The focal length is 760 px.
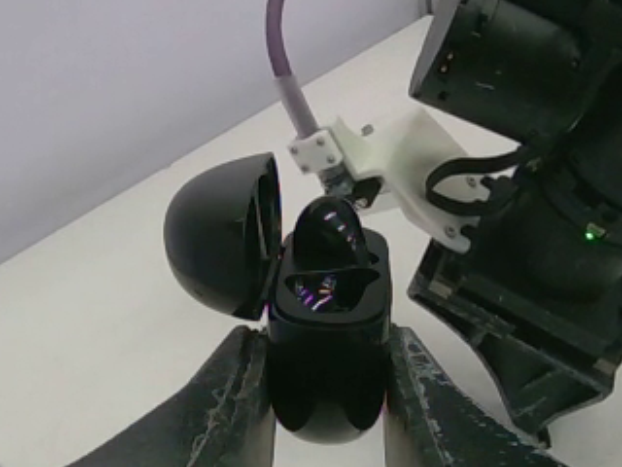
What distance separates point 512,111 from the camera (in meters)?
0.266

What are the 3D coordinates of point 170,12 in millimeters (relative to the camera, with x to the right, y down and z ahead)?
(-127, -200, 698)

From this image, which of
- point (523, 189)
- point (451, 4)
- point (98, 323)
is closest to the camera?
point (451, 4)

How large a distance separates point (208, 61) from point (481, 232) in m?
0.486

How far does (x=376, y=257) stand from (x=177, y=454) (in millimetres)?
59

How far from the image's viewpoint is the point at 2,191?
63.3 cm

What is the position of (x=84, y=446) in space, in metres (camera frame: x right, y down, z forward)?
(-0.132, 0.125, 0.445)

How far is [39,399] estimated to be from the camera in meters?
0.484

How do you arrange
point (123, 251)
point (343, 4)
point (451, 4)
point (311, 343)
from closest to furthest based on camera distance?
1. point (311, 343)
2. point (451, 4)
3. point (123, 251)
4. point (343, 4)

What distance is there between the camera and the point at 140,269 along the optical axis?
0.583 m

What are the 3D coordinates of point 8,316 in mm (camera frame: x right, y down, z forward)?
(-222, 61, 562)

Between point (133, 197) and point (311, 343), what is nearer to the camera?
point (311, 343)

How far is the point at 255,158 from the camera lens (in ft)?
0.458

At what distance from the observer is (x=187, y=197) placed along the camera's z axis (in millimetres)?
130

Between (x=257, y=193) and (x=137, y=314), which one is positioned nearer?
(x=257, y=193)

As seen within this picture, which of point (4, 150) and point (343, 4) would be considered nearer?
point (4, 150)

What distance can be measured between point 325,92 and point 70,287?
346 millimetres

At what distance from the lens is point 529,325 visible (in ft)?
1.076

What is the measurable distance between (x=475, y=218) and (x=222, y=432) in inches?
9.65

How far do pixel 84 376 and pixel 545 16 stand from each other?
370 mm

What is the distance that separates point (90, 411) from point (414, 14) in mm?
664

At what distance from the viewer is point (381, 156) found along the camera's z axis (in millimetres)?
329

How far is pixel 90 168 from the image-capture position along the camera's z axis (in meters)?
0.685
